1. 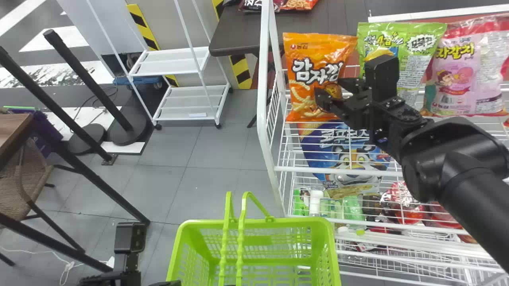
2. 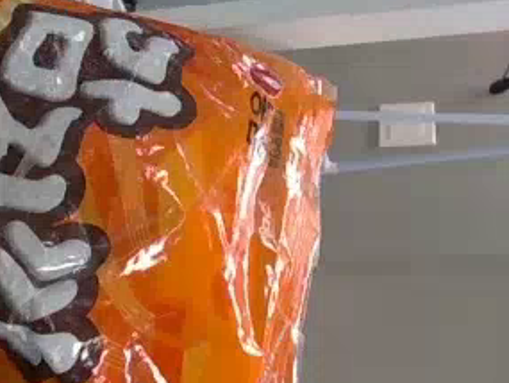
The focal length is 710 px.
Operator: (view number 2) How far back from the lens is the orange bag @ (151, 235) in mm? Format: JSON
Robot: {"result_mm": 158}
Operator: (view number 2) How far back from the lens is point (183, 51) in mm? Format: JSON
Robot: {"result_mm": 186}
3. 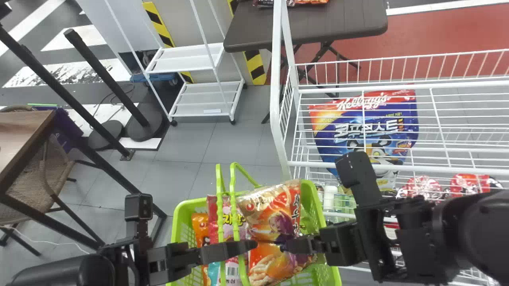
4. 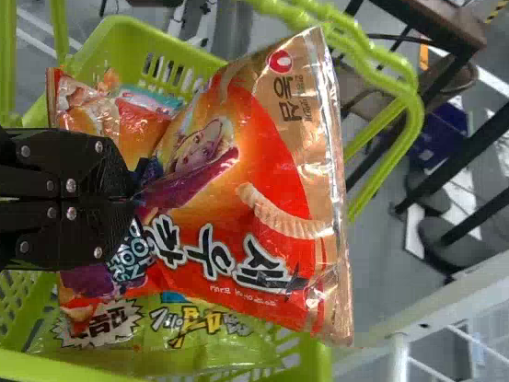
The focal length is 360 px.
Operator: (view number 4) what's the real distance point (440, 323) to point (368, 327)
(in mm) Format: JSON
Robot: {"result_mm": 1349}
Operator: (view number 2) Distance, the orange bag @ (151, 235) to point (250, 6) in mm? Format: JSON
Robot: {"result_mm": 148}
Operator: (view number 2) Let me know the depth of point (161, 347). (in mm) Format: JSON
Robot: {"result_mm": 154}
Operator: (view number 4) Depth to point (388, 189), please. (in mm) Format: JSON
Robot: {"result_mm": 2098}
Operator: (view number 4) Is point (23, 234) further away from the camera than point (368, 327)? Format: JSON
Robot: {"result": false}
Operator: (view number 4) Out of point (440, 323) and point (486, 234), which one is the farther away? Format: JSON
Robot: {"result": "point (486, 234)"}
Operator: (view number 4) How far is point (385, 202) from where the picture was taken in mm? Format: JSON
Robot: {"result_mm": 2006}
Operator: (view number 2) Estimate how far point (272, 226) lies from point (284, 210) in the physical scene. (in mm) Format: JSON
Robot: {"result_mm": 8}
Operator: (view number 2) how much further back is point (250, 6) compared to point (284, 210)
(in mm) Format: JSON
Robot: {"result_mm": 94}
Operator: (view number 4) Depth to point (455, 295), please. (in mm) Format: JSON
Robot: {"result_mm": 205}
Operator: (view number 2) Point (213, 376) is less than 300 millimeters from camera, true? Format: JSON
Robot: {"result": true}
